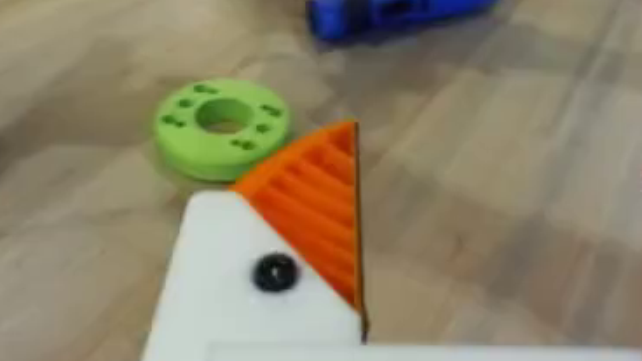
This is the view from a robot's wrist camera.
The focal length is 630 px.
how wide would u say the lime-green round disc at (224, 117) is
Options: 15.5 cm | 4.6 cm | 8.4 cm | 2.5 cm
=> 8.4 cm
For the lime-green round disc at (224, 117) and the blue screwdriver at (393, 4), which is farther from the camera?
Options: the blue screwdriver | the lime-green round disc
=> the blue screwdriver
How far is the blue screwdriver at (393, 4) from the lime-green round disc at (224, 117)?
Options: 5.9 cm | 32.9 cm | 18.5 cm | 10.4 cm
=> 18.5 cm
